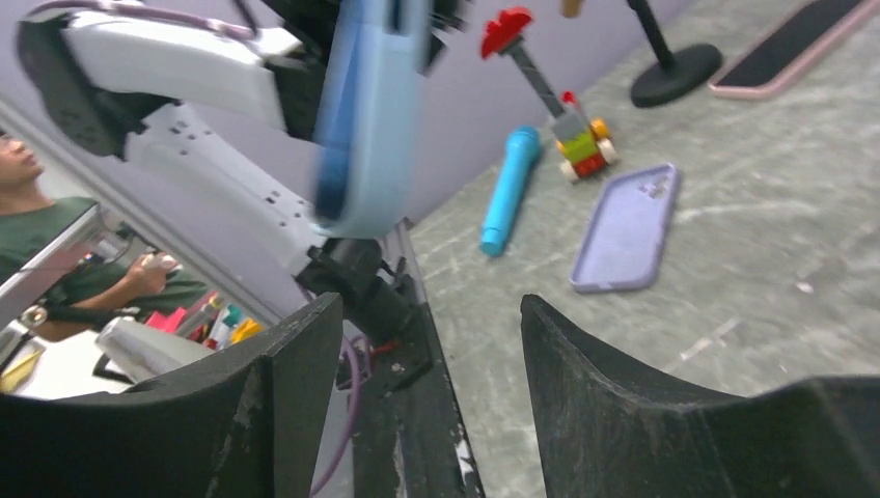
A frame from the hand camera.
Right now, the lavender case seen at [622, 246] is 308 mm from the gripper tips.
